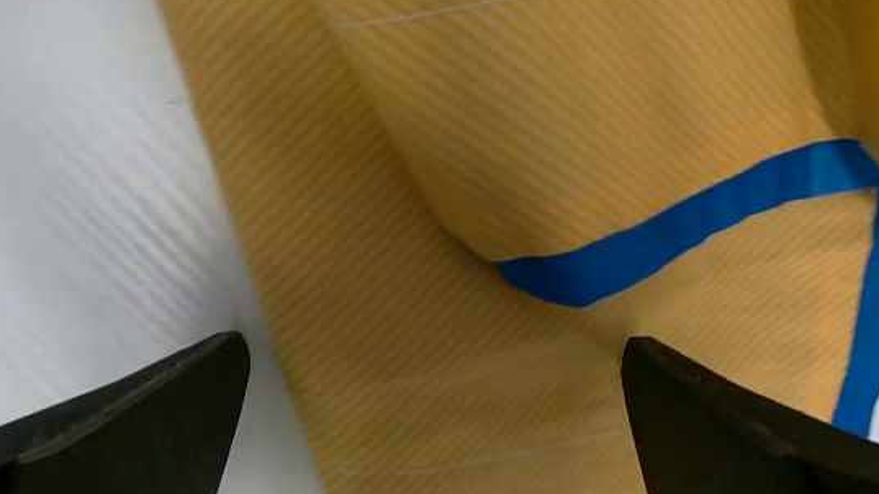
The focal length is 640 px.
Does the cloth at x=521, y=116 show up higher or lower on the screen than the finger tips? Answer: Higher
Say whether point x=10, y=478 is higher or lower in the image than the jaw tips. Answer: Lower
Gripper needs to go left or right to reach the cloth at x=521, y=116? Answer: Right
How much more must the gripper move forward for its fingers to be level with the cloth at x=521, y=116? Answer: 1.7 centimeters
